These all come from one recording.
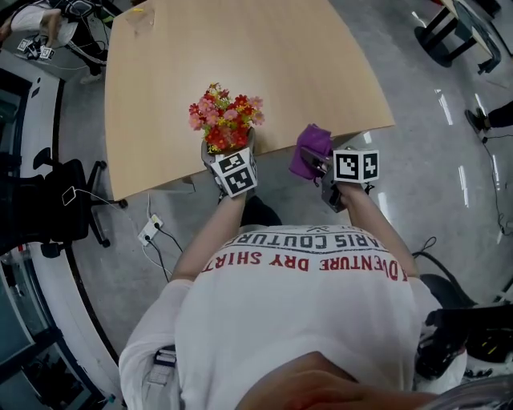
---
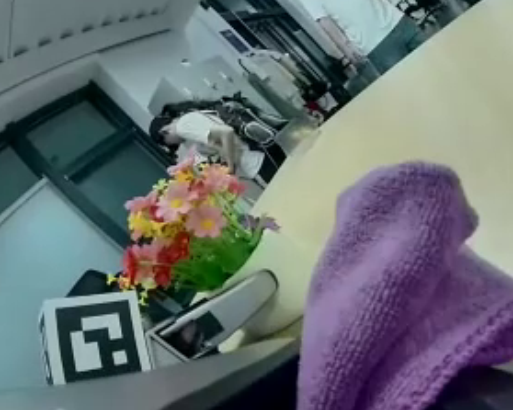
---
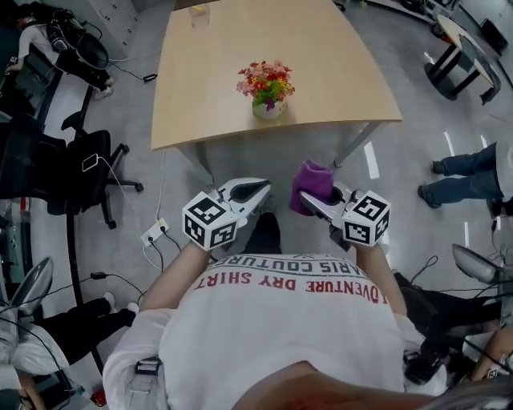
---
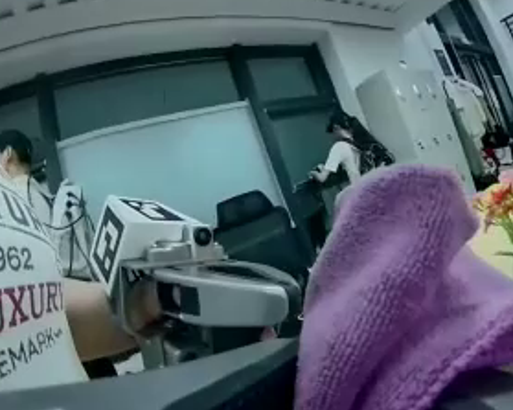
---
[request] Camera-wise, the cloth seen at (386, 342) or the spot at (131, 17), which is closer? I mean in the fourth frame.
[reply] The cloth seen at (386, 342)
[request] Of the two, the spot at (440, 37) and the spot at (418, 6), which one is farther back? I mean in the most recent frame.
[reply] The spot at (440, 37)
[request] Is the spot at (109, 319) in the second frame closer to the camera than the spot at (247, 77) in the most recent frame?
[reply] Yes
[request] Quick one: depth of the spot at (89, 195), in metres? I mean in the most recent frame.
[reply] 2.16m
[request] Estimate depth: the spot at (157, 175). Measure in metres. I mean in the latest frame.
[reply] 2.35m
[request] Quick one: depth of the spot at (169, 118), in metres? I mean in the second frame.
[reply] 1.70m
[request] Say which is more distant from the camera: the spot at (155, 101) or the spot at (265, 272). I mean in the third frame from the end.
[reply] The spot at (155, 101)
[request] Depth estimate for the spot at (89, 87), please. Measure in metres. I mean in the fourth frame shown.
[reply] 2.31m
